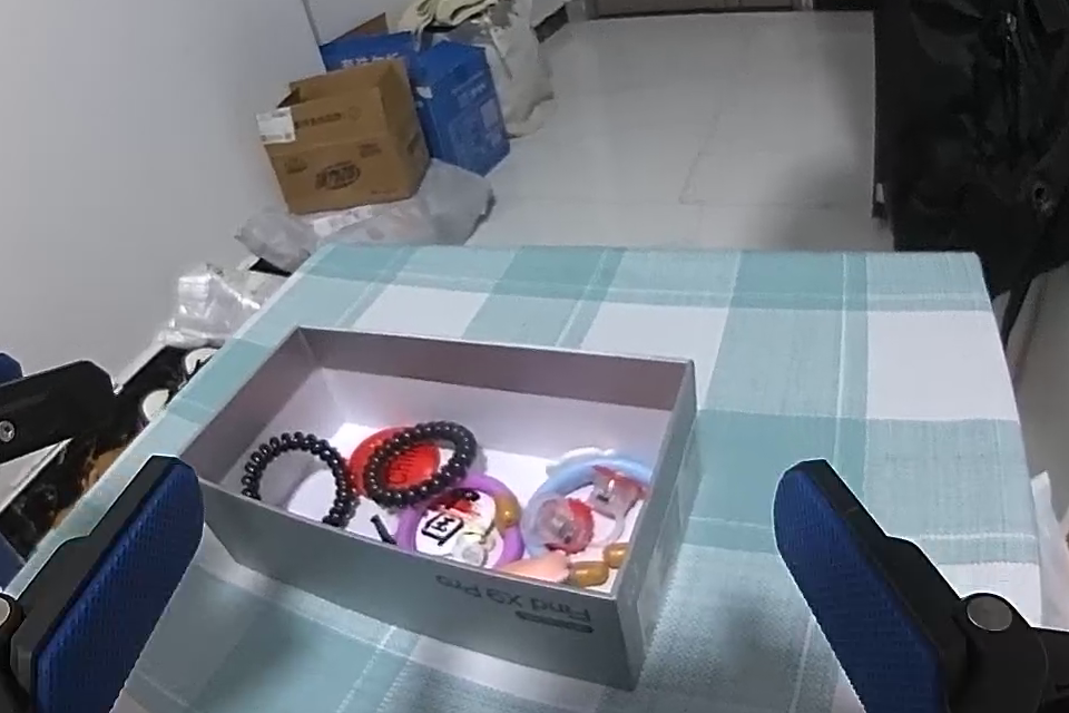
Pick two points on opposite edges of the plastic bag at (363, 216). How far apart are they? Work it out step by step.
True size ≈ 50.6 cm
Endpoints: (237, 237), (491, 195)
Apparent size = sqrt((491 - 237)^2 + (237 - 195)^2) = 257 px
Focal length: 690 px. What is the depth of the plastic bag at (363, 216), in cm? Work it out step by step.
Distance = focal length * true size / apparent size = 690 * 50.6 / 257 = 135.9 cm
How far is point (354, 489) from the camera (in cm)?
28.8
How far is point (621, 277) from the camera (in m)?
0.390
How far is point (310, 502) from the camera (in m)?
0.293
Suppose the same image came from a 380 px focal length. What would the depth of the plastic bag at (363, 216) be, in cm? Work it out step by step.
Distance = focal length * true size / apparent size = 380 * 50.6 / 257 = 74.8 cm
